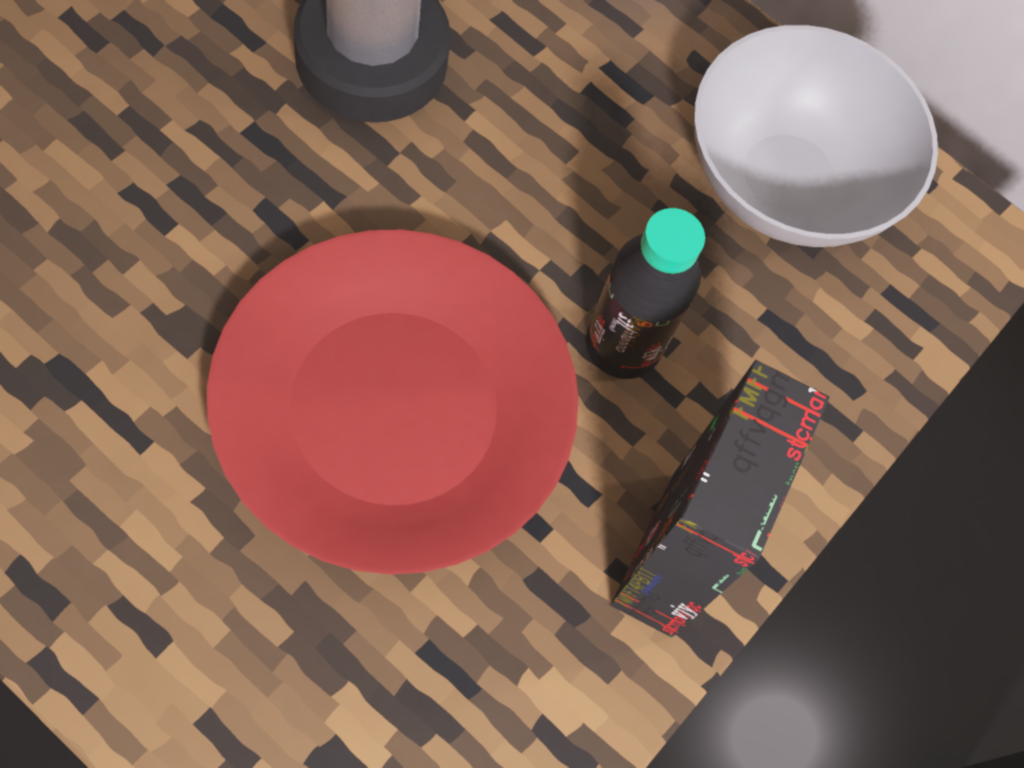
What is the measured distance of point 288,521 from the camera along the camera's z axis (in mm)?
710

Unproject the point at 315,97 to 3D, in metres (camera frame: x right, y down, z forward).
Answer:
(-0.121, -0.176, 0.825)

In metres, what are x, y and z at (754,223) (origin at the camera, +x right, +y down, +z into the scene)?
(0.141, -0.094, 0.784)

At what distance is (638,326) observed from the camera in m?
0.720

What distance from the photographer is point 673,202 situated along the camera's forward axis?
83.5cm

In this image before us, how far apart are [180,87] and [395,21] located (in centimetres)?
14.9

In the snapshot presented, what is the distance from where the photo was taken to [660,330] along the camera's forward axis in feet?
2.374

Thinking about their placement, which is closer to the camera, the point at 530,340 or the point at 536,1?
the point at 530,340

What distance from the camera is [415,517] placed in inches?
28.80

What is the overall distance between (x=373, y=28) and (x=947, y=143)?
483 mm

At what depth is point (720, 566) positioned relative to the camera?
0.604 m

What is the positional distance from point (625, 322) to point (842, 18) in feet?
1.372

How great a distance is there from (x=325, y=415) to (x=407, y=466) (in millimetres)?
55

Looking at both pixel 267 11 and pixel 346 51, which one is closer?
pixel 346 51

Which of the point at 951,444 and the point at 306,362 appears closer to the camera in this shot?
the point at 306,362

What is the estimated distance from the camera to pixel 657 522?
2.288ft

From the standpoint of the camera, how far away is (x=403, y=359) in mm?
770
